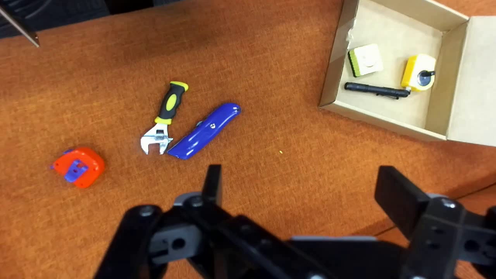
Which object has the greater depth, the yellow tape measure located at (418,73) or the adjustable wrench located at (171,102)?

yellow tape measure

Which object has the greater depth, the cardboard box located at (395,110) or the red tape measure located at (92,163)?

cardboard box

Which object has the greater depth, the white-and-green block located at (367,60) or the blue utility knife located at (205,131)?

white-and-green block

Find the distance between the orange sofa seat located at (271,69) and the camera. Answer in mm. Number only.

509

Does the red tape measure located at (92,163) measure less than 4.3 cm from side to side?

no

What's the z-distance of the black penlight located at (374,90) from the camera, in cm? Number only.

52.9

